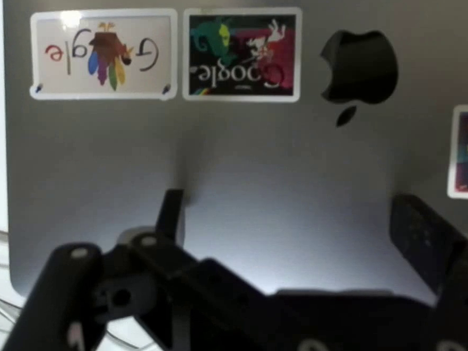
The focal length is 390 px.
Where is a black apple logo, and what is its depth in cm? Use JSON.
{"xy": [362, 67], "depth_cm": 15.4}
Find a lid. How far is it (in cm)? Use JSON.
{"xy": [269, 150], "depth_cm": 16.3}
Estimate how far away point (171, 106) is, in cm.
16.7
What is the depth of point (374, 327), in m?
0.085
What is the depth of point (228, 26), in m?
0.158
